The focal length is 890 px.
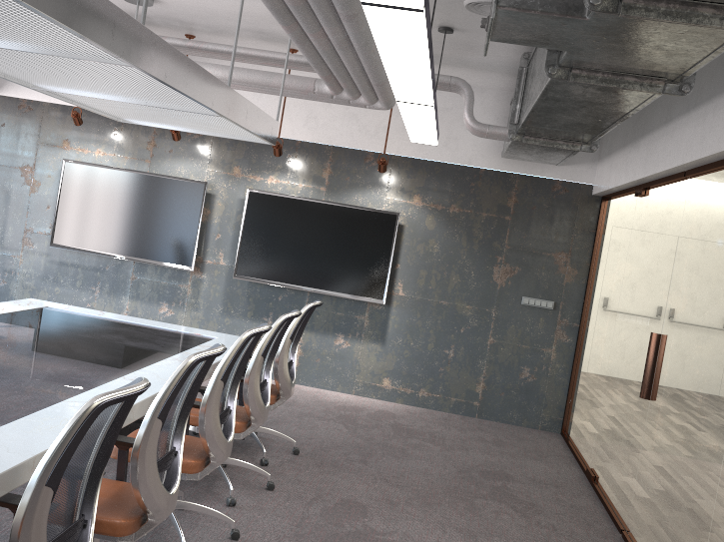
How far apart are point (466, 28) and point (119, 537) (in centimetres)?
463

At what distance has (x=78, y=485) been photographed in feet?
9.30

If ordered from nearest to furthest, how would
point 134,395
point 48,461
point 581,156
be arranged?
point 48,461, point 134,395, point 581,156

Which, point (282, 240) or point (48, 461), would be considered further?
point (282, 240)

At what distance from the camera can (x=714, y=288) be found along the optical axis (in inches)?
193

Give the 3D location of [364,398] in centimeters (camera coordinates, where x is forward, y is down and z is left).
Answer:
(919, 132, -3)

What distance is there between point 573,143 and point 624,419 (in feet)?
7.10

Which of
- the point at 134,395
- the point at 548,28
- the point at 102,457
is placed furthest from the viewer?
the point at 548,28

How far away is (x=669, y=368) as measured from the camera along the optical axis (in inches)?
218

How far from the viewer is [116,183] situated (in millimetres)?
9329

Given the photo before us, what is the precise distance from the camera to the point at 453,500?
6.09 m

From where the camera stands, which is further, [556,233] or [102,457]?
[556,233]

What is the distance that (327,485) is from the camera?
5927 mm

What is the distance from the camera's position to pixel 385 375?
30.3 feet

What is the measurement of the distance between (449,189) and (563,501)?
3.64 meters

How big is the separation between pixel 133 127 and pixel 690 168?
5952 mm

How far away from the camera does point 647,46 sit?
3756 mm

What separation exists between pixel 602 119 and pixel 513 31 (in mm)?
2128

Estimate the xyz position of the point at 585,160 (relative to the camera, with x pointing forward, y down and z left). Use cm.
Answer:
(898, -112, -225)

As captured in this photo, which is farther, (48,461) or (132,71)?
(132,71)

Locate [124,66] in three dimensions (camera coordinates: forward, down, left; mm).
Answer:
(4062, -951, 1104)

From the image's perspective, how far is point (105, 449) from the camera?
2.83 metres

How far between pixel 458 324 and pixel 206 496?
173 inches
